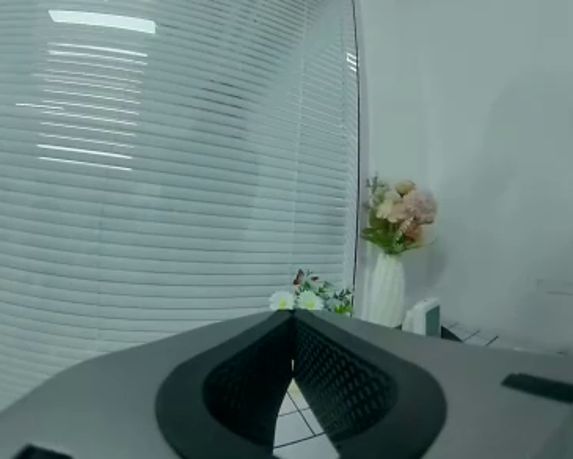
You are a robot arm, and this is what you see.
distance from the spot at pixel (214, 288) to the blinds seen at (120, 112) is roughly 38.1 cm
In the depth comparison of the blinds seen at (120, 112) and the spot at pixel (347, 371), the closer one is the spot at pixel (347, 371).
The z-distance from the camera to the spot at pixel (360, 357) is 6.8 cm.
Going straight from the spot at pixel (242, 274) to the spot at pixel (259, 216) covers 12.4 cm.
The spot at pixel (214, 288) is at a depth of 45.8 cm.
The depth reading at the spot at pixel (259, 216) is 48.9 cm.
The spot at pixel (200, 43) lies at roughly 39.7 cm from the camera.
